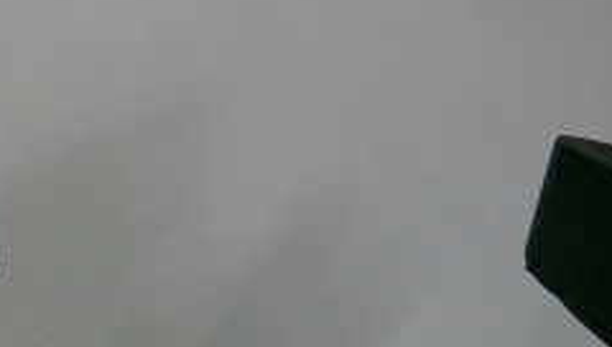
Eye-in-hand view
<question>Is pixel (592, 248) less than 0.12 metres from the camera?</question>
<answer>yep</answer>
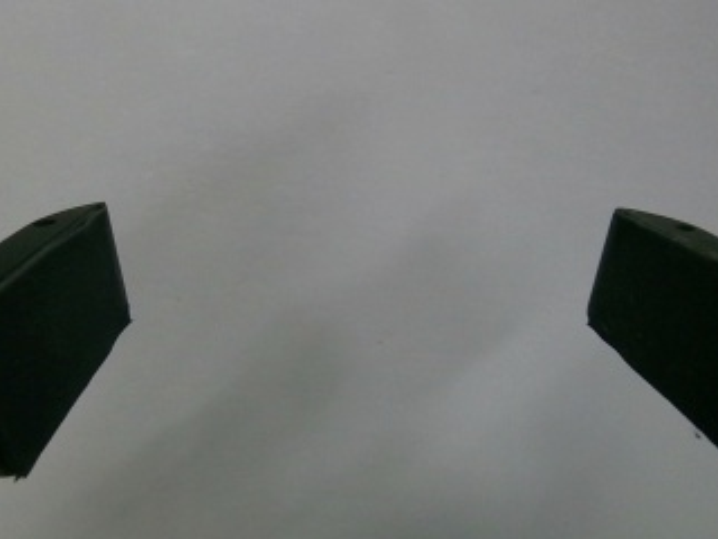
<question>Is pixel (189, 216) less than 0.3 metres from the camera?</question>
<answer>yep</answer>
